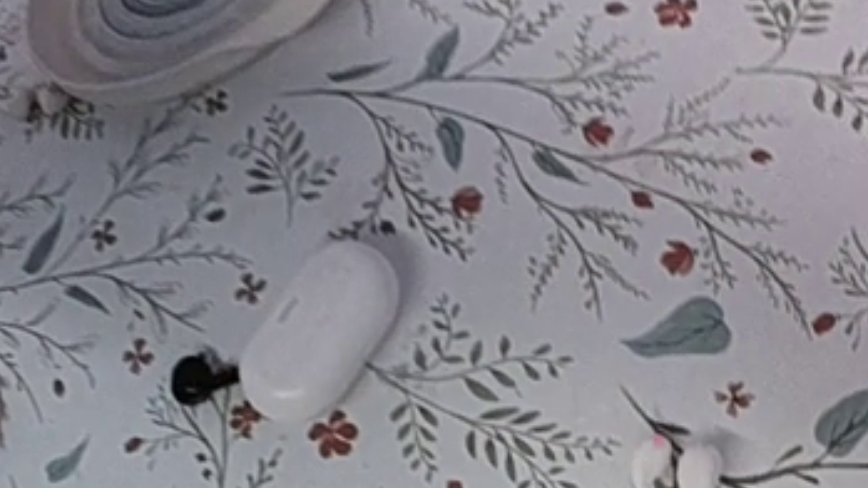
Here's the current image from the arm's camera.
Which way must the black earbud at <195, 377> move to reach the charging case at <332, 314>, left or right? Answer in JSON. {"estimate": "right"}
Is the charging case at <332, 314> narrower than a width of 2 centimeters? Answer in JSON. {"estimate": false}
